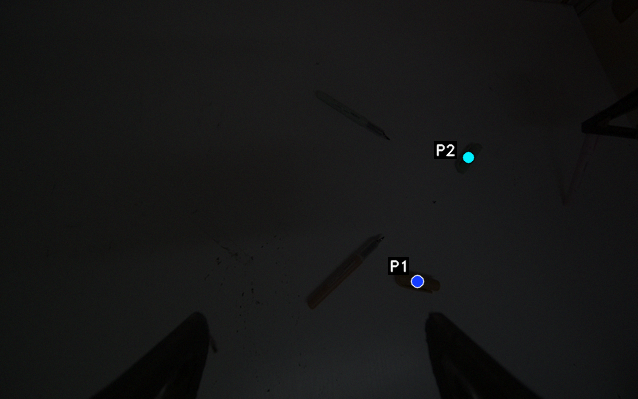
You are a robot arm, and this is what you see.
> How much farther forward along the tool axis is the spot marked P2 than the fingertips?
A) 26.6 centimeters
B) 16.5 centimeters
A
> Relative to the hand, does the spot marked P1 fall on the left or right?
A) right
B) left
A
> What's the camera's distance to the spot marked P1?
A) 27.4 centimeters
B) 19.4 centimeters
A
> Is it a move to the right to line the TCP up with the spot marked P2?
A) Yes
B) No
A
